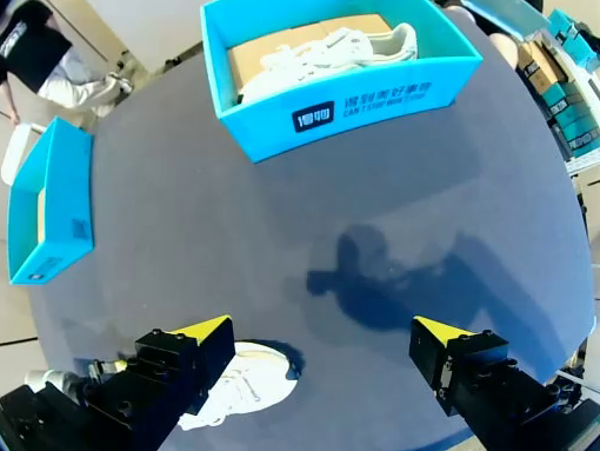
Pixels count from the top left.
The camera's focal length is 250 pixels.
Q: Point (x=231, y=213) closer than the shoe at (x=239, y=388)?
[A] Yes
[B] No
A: [B]
